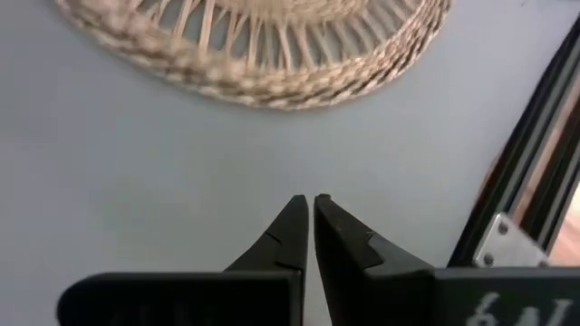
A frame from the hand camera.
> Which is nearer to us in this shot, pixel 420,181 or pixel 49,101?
pixel 49,101
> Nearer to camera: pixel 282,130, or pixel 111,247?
pixel 111,247
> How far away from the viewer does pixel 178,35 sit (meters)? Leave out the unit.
0.199
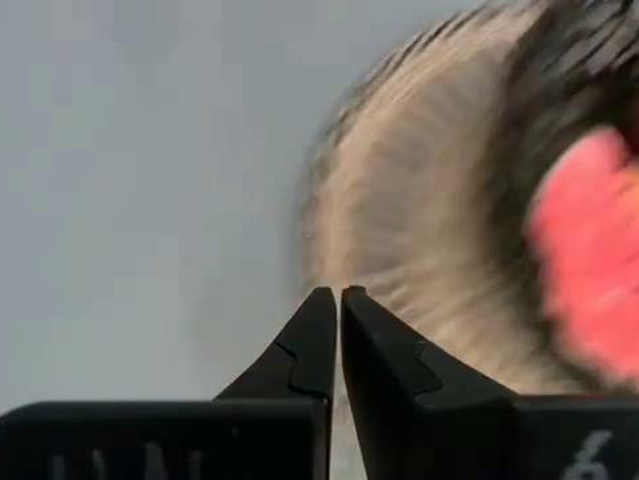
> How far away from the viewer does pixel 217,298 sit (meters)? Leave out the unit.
0.277
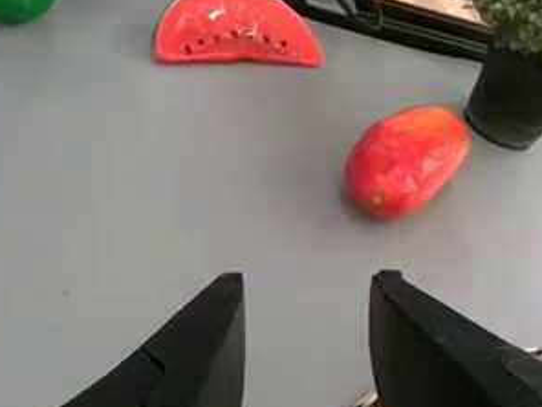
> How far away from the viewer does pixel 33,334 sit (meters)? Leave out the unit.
0.265
